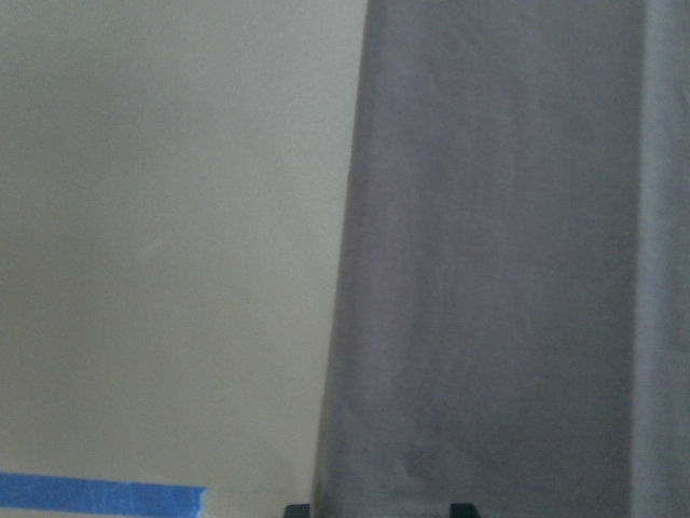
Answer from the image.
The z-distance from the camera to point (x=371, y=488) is 6.3 inches.
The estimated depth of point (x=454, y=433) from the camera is 6.5 inches.
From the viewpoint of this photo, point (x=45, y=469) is 6.0 inches away.
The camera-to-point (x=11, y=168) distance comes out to 6.3 inches.
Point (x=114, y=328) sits 6.2 inches from the camera.
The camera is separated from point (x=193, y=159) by 6.5 inches.
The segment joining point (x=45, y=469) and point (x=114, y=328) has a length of 1.8 inches.
